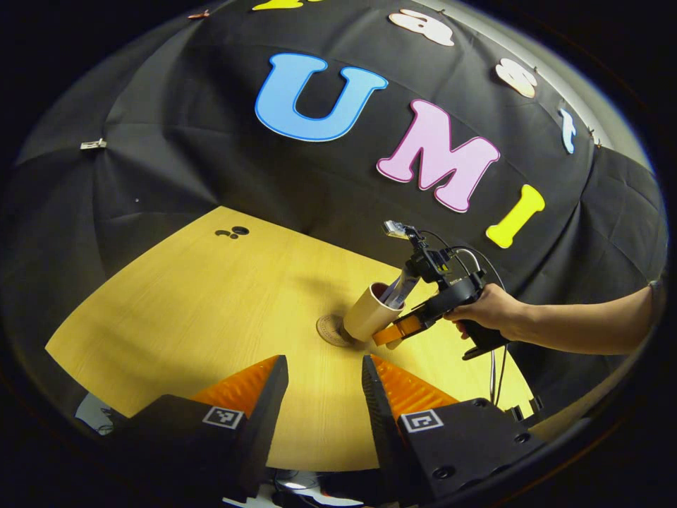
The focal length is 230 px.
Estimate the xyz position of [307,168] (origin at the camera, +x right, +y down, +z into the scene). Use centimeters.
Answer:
(-8.8, -28.1, 60.5)

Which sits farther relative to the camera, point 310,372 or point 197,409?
point 310,372

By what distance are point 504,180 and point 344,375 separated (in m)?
0.82

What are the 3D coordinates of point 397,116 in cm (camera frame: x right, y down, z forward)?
(16.8, -43.7, 51.0)

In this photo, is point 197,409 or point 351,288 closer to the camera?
point 197,409

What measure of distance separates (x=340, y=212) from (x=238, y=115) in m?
0.47

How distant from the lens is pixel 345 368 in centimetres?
34.3

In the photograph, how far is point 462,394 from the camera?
0.35m

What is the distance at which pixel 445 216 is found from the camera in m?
0.69

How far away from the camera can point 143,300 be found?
270 mm

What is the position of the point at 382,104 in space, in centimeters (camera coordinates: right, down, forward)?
(12.6, -47.1, 48.8)

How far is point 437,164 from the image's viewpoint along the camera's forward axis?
23.23 inches

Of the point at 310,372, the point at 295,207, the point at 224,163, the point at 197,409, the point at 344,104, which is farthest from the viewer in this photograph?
the point at 295,207

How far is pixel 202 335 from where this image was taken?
281mm

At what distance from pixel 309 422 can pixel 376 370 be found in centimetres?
21.5

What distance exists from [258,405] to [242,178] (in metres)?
0.69

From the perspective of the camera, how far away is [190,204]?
0.61 metres

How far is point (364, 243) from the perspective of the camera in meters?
0.77

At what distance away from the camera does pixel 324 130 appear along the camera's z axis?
52.4 centimetres

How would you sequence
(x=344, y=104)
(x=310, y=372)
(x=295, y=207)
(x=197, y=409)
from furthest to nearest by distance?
1. (x=295, y=207)
2. (x=344, y=104)
3. (x=310, y=372)
4. (x=197, y=409)

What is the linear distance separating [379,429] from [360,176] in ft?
2.14

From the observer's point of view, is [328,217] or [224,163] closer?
[224,163]

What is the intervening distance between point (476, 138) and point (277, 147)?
61.1cm
